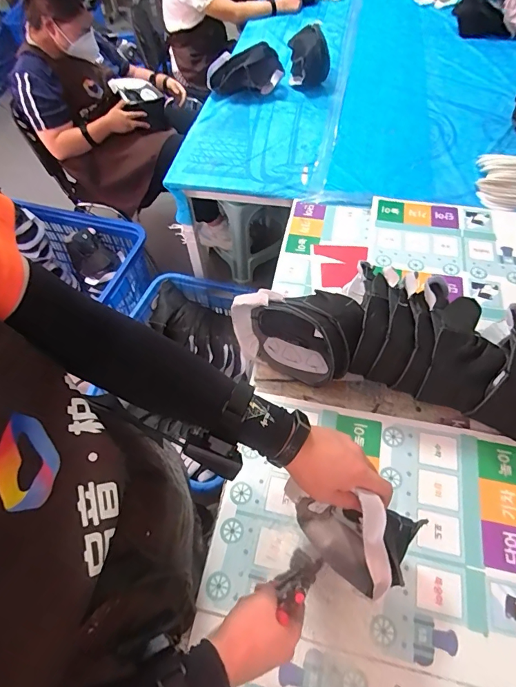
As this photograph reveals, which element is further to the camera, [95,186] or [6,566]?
[95,186]

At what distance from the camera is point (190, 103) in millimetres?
2203

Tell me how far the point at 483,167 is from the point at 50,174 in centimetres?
166.5

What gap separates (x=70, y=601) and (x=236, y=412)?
22.3 centimetres

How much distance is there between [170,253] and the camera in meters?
1.999

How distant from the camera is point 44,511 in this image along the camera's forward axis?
1.048 ft

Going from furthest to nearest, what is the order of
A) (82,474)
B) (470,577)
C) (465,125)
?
(465,125) → (470,577) → (82,474)

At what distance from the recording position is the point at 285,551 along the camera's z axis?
67.5 cm

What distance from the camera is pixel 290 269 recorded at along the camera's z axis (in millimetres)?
1063

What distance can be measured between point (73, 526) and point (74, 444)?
7.0cm

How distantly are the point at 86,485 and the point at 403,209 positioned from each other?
1087 millimetres

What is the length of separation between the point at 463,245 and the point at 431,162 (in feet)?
1.304

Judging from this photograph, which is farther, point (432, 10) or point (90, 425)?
point (432, 10)

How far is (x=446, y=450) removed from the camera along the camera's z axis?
0.757 m

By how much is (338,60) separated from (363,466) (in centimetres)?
177.5

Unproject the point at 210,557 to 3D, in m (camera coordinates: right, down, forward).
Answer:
(-0.081, 0.360, 0.677)

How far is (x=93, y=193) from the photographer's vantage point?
174.1 centimetres

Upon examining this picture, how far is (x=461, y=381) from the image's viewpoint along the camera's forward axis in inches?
29.76

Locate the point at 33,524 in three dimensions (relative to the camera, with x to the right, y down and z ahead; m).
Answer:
(-0.171, 0.138, 0.305)

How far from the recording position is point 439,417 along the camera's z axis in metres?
0.807

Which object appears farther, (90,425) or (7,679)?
(90,425)

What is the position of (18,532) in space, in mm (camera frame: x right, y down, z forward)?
(-173, 137, 290)

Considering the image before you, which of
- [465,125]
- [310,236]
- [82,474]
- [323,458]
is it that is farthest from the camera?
[465,125]
